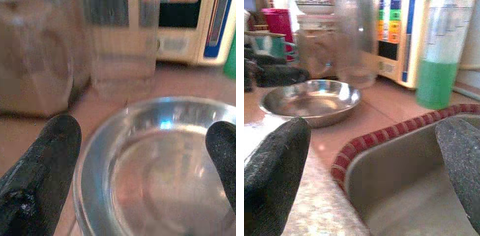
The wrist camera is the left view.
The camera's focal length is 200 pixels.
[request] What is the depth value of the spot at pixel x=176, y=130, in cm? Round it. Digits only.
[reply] 20
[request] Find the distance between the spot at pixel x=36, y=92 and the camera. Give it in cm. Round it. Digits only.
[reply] 20
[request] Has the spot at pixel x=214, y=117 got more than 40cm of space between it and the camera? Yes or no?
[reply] No
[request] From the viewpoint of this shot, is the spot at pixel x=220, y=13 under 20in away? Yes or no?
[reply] Yes
